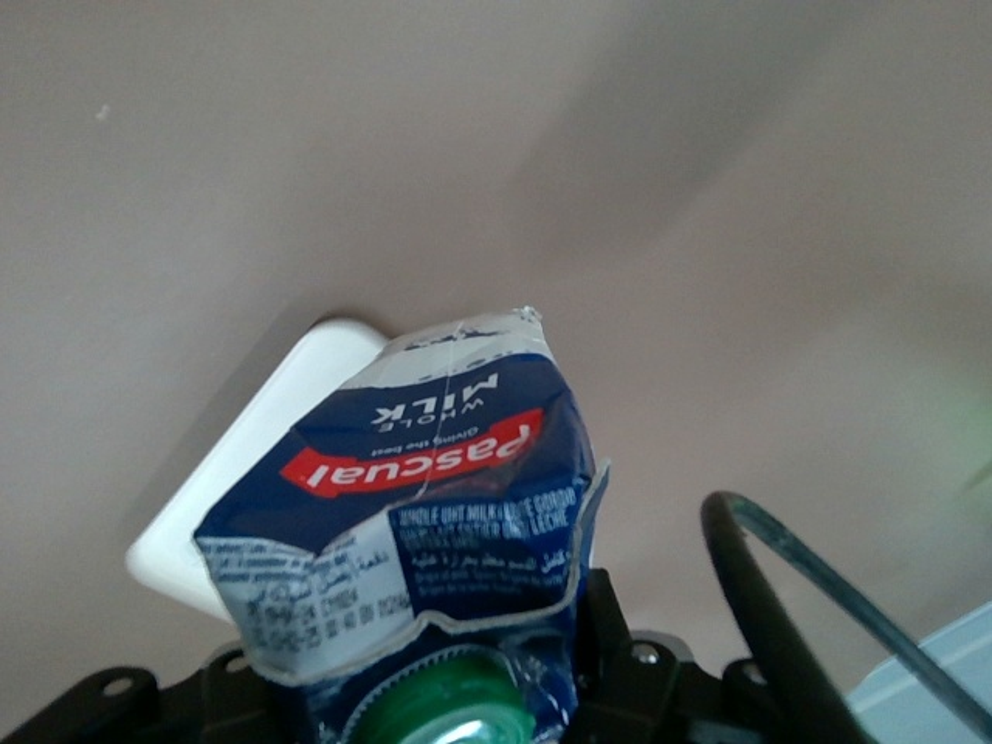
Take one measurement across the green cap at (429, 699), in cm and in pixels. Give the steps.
Actual span ~ 2.5 cm
Edges: (377, 699), (521, 699)
Span in the image = 521 - 377 = 144 px
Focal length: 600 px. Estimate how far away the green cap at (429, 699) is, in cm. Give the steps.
Distance = focal length * actual span / span in the image = 600 * 2.5 / 144 = 10.4 cm
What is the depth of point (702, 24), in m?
0.347
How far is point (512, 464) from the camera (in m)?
0.117
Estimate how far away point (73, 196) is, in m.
0.361
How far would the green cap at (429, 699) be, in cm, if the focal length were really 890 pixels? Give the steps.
Distance = focal length * actual span / span in the image = 890 * 2.5 / 144 = 15.5 cm
